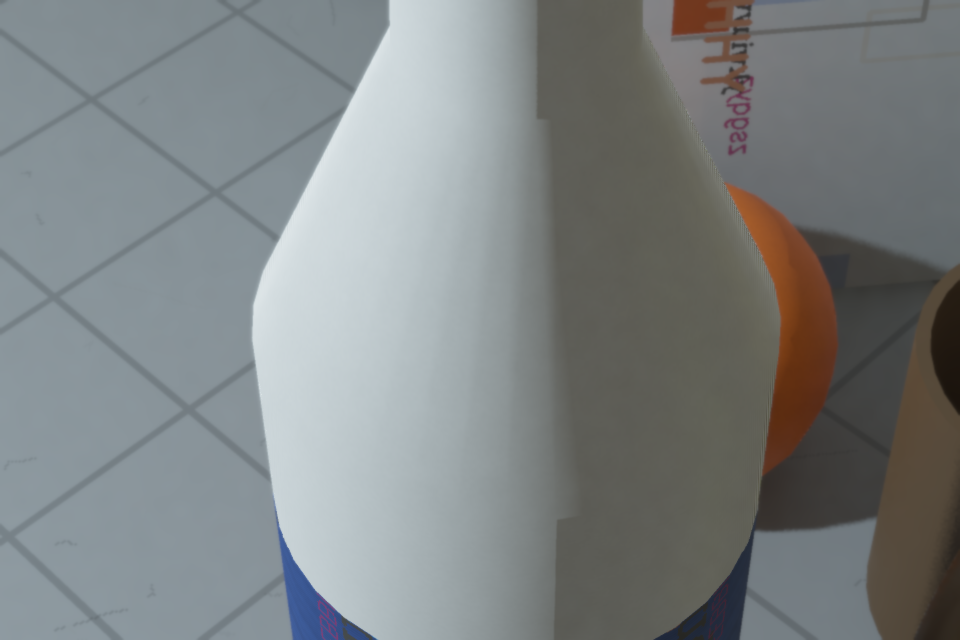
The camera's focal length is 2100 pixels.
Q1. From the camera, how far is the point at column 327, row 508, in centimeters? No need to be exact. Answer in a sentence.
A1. It's 29 cm away.

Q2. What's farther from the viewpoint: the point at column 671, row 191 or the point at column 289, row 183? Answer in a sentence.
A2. That would be the point at column 289, row 183.

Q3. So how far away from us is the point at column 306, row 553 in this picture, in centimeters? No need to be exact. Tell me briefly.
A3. 31 cm or so.

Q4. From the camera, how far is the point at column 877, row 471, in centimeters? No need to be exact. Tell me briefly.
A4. Looks like 52 cm.

